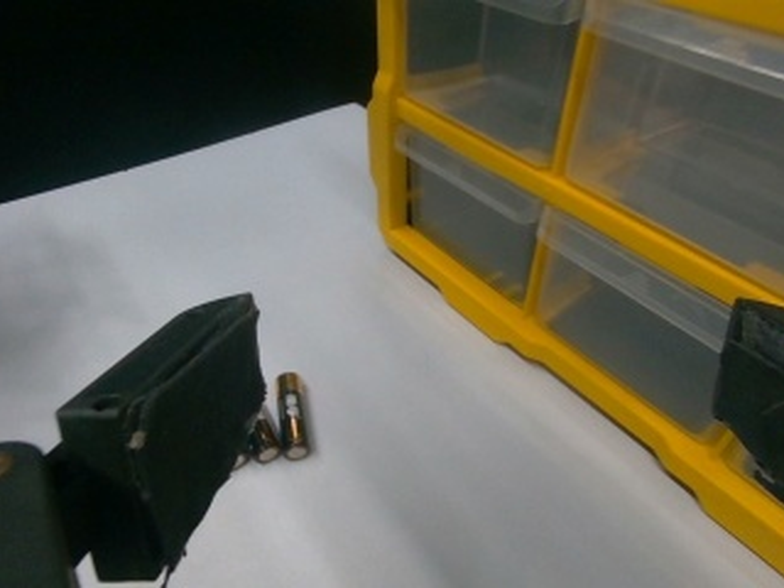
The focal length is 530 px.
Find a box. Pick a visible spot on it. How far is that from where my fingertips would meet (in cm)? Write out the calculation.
Where the fingertips would meet: at (475, 324), depth ≈ 11.2 cm
Box: at (753, 135), depth ≈ 18.0 cm
Ahead = object depth − fingertip depth = 18.0 − 11.2 = 6.8 cm
Right of the fingertips ≈ 10.0 cm
Down from the fingertips ≈ -6.0 cm
Total distance = √(ahead² + right² + down²) = √(6.8² + 10.0² + (-6.0)²) = 13.5 cm
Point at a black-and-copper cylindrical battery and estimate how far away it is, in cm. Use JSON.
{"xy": [290, 385], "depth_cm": 29.5}
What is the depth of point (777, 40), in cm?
16.2
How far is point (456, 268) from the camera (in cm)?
35.5
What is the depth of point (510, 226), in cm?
29.6
